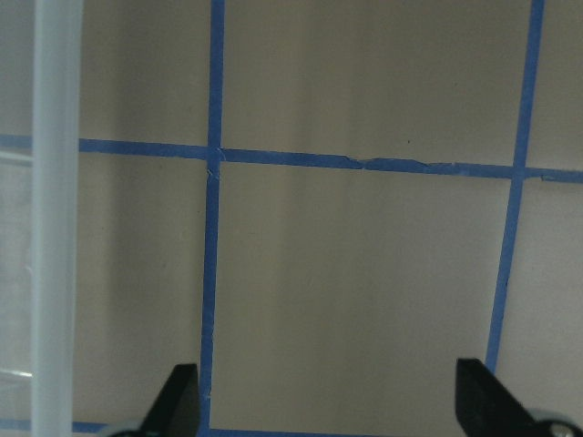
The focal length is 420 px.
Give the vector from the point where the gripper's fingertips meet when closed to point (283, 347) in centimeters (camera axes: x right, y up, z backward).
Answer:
(-2.0, -5.1, -19.7)

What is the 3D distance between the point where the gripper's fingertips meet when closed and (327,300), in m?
0.192

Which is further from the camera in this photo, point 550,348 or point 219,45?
point 550,348

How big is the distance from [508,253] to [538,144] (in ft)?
0.294

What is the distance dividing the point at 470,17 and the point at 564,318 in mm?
257

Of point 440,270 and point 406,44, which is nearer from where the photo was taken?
point 406,44

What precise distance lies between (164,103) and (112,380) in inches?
9.24

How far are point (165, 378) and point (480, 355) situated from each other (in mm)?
269

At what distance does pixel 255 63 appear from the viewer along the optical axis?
318 millimetres

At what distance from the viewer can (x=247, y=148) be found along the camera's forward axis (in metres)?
0.329

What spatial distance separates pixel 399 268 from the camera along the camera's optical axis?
1.138 feet

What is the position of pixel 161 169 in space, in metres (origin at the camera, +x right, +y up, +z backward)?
(-0.103, 0.038, -0.331)

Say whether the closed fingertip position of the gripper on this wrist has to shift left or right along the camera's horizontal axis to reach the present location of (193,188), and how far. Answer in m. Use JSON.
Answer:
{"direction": "left", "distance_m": 0.090}

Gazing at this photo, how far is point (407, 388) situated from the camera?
0.365 metres

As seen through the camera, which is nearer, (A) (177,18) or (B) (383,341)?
(A) (177,18)

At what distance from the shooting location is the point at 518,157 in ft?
1.094

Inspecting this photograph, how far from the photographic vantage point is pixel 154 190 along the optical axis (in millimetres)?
333

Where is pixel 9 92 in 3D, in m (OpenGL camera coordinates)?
(-0.215, 0.096, -0.319)

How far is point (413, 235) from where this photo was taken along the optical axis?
0.342m

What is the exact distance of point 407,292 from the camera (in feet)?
1.150

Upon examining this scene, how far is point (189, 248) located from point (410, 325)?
0.194 meters

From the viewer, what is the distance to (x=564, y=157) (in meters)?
0.334

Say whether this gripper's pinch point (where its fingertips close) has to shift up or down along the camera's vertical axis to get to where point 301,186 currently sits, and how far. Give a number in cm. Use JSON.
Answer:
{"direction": "up", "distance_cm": 8.3}

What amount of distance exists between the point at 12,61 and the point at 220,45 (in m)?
0.157

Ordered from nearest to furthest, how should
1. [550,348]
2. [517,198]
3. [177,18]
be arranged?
[177,18], [517,198], [550,348]

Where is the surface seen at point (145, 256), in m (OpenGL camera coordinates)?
(-0.120, -0.030, -0.342)

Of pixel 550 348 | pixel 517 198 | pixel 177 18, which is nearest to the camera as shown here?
pixel 177 18
